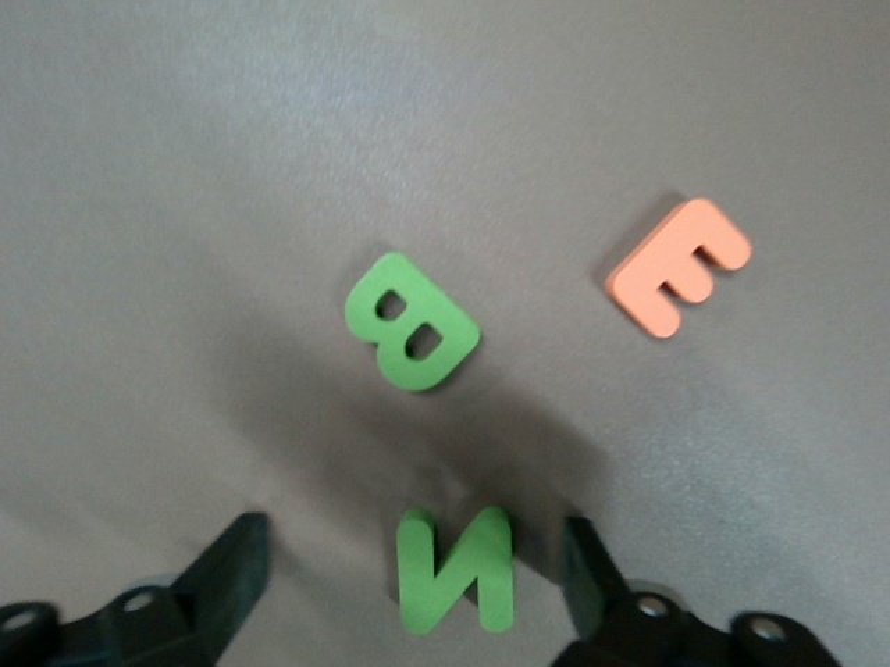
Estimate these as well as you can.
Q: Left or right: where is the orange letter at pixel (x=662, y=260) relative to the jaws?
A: Right
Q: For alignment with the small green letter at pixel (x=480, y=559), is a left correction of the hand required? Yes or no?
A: No
